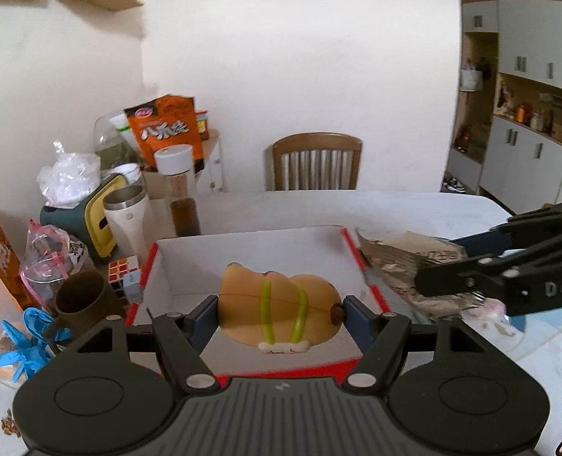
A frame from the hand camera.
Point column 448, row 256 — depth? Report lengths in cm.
15
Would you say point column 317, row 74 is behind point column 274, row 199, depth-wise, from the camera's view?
Yes.
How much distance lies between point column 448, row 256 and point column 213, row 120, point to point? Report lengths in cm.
125
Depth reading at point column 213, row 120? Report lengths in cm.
120
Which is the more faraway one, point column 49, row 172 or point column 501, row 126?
point column 501, row 126
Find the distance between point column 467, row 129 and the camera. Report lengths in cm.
242
